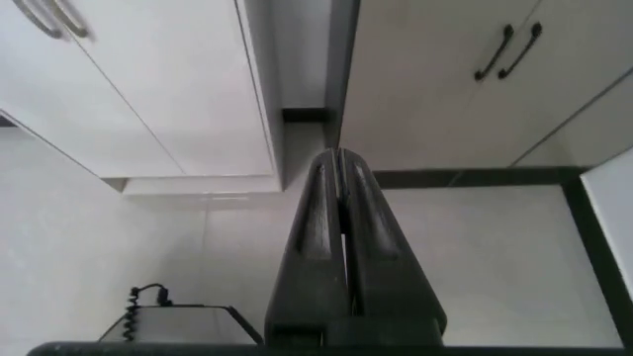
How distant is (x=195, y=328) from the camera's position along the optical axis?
707 millimetres

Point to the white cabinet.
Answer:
[148, 89]
